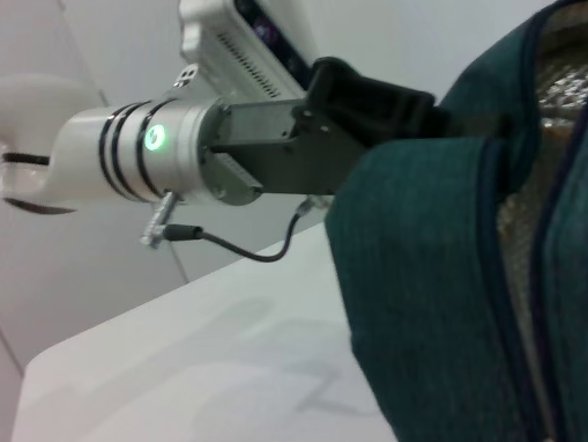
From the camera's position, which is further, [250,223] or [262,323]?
[250,223]

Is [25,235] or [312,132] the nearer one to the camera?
[312,132]

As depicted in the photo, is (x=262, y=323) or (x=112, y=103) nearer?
(x=262, y=323)

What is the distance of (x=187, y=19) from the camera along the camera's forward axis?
396 millimetres

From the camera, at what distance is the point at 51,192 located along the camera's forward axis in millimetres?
416

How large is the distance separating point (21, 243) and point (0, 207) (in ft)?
0.267

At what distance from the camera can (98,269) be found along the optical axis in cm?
146.9

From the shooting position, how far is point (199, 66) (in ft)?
1.300

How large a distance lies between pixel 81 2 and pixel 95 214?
41.5 centimetres

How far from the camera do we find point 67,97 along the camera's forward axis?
1.409 ft

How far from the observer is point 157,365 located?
1.792 ft

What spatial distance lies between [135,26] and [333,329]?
1.035m

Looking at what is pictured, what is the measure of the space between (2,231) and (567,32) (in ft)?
4.436

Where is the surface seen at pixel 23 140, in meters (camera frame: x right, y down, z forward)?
(-0.161, -0.048, 0.426)

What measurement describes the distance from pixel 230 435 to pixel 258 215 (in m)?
1.046

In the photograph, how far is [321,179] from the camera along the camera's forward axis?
0.334 m

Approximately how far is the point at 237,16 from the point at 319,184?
11.3cm

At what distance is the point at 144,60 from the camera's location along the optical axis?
4.547 ft

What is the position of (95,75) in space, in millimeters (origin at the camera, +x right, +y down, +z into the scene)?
(-390, -286, 1391)

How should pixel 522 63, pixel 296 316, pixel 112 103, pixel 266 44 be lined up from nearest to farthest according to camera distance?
pixel 522 63
pixel 266 44
pixel 296 316
pixel 112 103

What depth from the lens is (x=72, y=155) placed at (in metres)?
0.397

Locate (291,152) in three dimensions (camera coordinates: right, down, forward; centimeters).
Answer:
(-0.1, -3.2, 32.3)

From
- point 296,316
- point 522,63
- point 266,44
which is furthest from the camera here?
point 296,316
